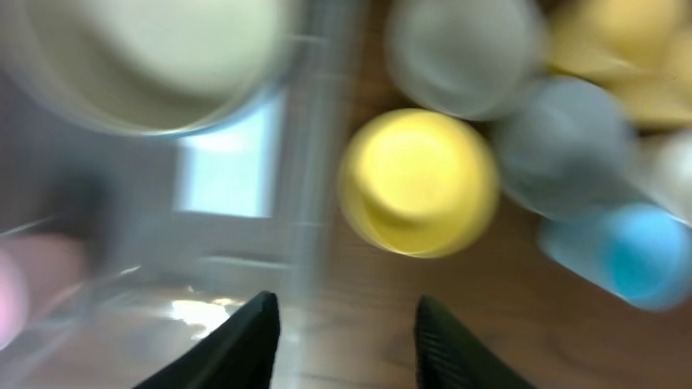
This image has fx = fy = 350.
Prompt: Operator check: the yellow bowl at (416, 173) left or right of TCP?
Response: right

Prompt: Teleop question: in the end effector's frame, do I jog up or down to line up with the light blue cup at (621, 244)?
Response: down

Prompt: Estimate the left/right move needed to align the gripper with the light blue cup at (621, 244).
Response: right: 0.255 m

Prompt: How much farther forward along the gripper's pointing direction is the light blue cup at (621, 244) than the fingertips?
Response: approximately 0.201 m

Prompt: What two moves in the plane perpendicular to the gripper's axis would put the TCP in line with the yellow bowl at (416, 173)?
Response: right: 0.068 m, then down: 0.050 m

